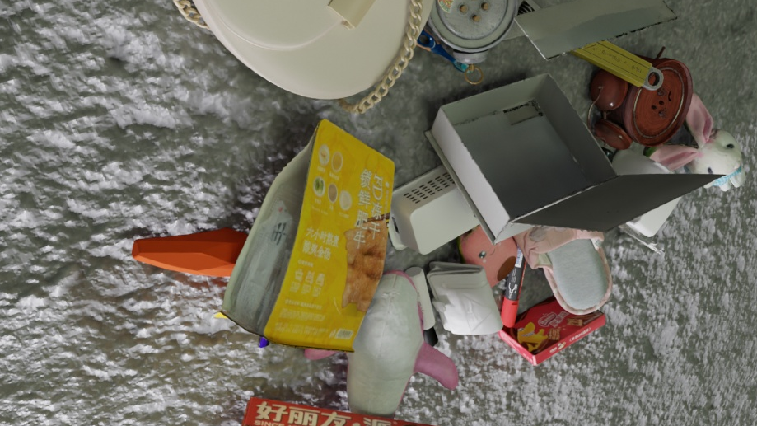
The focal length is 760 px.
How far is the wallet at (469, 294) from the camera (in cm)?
98.2
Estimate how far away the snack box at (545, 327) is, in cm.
110.1
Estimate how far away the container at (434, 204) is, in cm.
91.5
